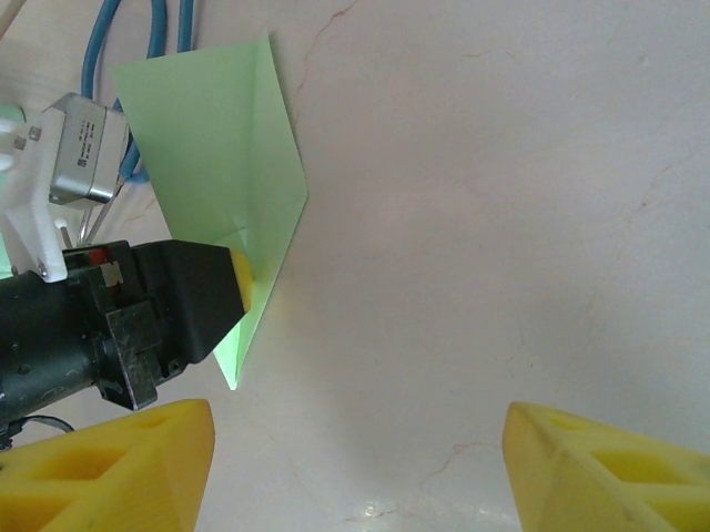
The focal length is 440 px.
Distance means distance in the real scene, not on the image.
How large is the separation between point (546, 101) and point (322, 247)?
0.121 m

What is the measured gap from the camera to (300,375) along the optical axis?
24.0 cm

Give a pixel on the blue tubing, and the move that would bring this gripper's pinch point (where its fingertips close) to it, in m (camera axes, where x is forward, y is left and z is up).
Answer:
[159,33], offset (0.213, 0.139, 0.199)

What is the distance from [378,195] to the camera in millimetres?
203

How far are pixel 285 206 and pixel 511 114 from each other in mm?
127

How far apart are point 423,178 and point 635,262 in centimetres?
8.6

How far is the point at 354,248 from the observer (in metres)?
0.213

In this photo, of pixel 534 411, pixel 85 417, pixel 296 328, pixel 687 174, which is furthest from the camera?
pixel 85 417

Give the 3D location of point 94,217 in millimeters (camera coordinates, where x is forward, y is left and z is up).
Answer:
(397, 237, 44)

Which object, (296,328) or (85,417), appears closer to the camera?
(296,328)

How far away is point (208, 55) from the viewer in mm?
256

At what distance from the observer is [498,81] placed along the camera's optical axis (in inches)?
6.58

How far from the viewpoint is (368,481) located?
21.3 cm

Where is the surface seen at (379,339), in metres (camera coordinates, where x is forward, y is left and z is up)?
(0.206, -0.013, -0.035)

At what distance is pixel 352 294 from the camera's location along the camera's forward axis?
21.5cm

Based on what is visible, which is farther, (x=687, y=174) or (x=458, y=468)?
(x=458, y=468)

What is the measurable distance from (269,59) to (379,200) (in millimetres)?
114

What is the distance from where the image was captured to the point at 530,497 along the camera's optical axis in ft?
0.265

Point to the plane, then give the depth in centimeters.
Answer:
(215,156), 25.8 centimeters
